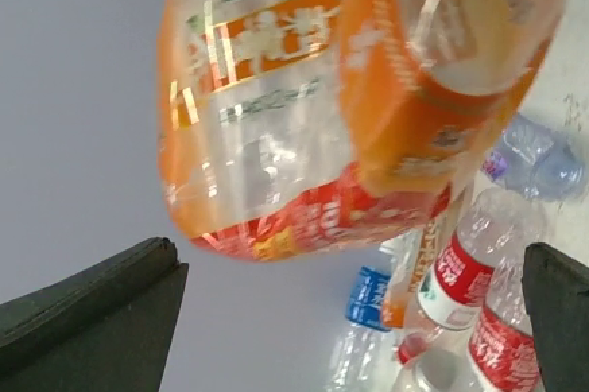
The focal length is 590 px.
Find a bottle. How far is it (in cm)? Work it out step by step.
Position in the image: (537, 166)
Edge pixels: (524, 196), (553, 131)
Apparent size = √((553 − 524)² + (196 − 131)²) = 71 px
Real size ≈ 6.2 cm
Depth = focal length × real size / apparent size = 590 × 6.2 / 71 = 51.5 cm
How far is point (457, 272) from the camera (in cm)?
48.3
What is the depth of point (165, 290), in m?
0.136
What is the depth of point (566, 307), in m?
0.115
